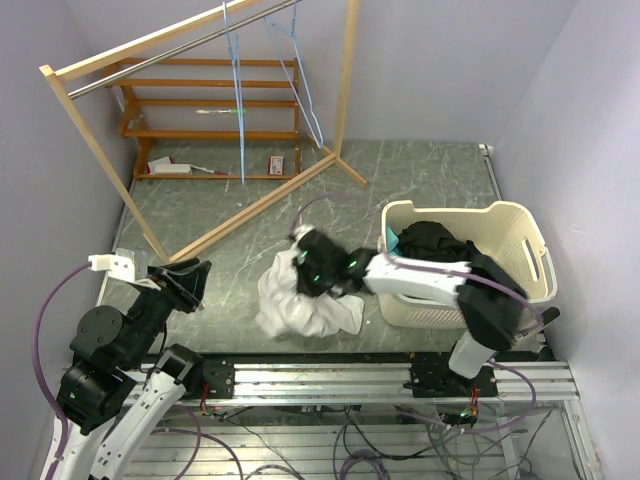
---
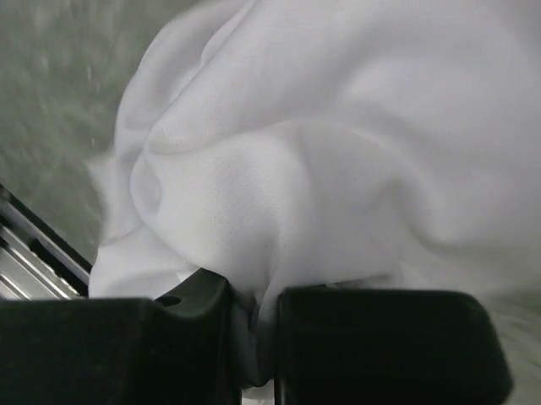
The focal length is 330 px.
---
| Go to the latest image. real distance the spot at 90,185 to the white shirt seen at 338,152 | 18.1 centimeters |
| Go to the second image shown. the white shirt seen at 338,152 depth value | 14.6 centimeters |
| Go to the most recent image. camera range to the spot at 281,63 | 14.3 centimeters |
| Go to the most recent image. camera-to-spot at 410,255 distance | 16.9 centimeters |
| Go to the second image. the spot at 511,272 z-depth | 17.9 centimeters |
